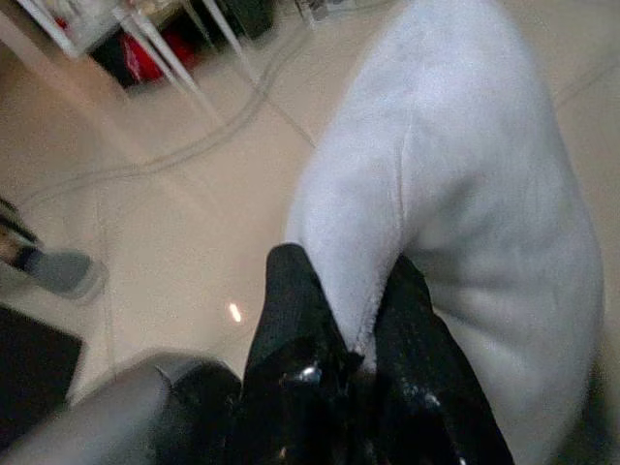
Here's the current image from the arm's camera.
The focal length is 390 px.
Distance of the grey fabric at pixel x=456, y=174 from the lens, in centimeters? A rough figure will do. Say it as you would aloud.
nine centimetres
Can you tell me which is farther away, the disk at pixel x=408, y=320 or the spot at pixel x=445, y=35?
disk not found
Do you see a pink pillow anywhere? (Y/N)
N
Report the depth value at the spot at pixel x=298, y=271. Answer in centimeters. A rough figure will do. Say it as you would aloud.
seven centimetres
